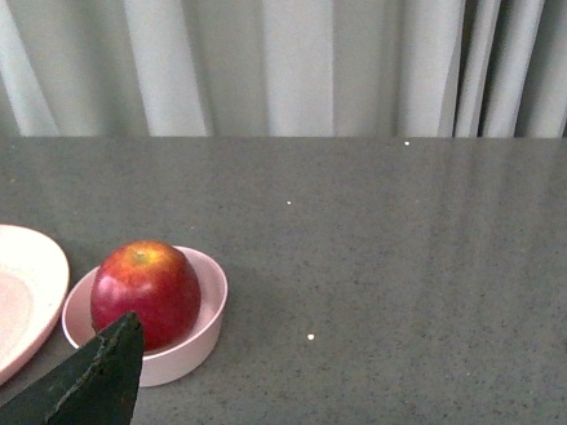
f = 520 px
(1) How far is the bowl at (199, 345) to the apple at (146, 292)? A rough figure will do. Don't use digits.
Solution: six centimetres
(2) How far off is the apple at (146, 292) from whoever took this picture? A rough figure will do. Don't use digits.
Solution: thirty-six centimetres
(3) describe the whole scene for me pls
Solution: A dark grey speckled tabletop has a small pink bowl holding a red and yellow fruit on the left, with another pink dish cut off at the left edge. Light grey curtains hang behind the table. A dark gripper finger pokes in at the bottom left, and the right side of the table is mostly clear.
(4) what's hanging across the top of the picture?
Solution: light grey curtains
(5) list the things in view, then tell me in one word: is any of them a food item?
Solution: Yes
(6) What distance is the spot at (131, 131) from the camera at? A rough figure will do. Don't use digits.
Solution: seventy-eight centimetres
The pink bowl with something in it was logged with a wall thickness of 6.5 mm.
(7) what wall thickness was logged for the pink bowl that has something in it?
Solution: 6.5 mm
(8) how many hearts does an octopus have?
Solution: An octopus has three hearts.
